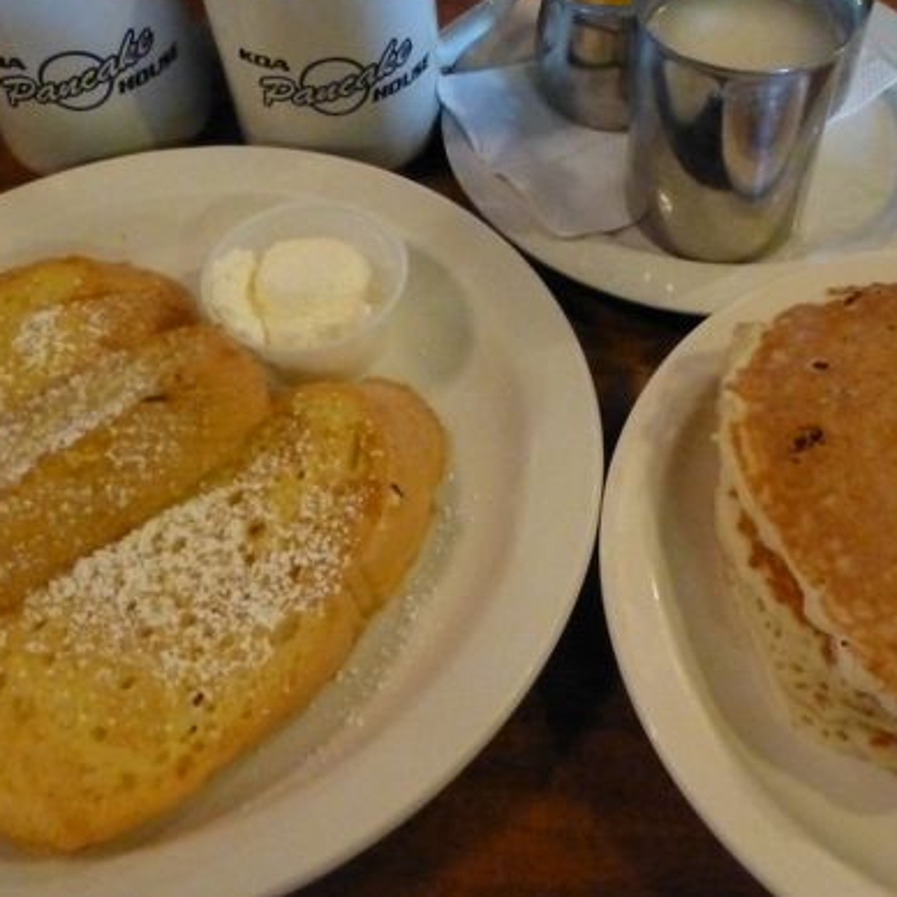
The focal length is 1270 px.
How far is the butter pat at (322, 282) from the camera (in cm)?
39.9
